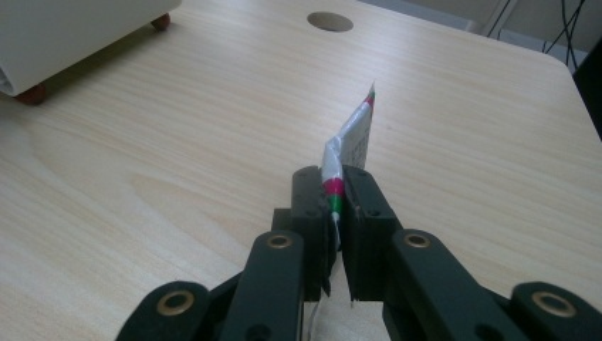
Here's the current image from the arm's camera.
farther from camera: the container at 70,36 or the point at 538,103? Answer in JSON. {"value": "point at 538,103"}
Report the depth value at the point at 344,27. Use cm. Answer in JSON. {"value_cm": 32.6}
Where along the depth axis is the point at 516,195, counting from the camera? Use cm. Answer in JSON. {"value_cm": 19.0}
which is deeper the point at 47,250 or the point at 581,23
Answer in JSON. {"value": "point at 581,23"}
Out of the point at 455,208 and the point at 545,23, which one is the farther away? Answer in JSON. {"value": "point at 545,23"}
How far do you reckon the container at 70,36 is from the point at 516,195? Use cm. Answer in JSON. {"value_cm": 28.7}
